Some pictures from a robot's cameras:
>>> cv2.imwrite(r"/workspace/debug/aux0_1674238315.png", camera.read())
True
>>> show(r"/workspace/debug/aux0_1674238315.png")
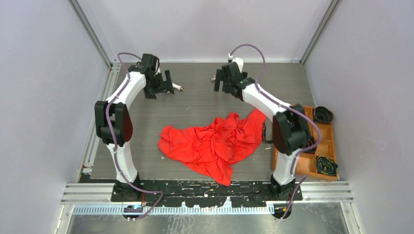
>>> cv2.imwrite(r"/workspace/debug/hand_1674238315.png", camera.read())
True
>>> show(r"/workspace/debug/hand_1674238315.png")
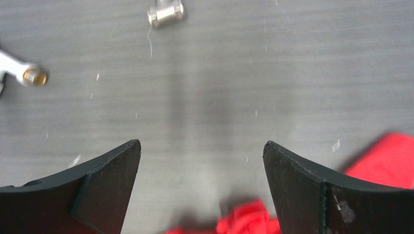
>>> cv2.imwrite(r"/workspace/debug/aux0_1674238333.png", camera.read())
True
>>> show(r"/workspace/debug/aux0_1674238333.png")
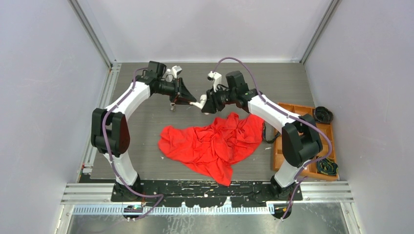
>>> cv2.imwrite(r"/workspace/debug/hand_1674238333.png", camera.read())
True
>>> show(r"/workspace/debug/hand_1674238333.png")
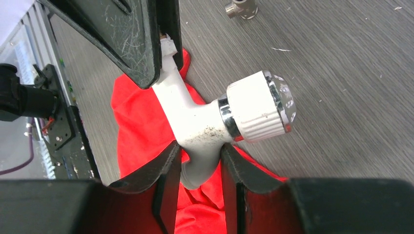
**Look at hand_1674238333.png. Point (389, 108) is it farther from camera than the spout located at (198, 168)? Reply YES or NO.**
YES

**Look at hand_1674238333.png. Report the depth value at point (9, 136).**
Roughly 21.2 inches

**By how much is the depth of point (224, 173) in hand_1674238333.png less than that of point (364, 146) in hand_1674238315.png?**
5.3 inches

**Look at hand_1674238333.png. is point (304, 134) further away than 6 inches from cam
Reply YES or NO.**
YES

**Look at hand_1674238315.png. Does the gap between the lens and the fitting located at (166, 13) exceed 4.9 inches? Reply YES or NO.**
YES

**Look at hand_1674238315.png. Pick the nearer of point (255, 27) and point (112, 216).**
Point (112, 216)

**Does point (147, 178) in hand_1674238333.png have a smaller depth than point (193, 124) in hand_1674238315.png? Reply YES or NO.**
YES

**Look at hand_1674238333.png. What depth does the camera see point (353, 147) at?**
Roughly 9.1 inches

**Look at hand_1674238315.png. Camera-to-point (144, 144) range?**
Roughly 11.0 inches

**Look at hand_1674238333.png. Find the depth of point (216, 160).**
Roughly 5.4 inches

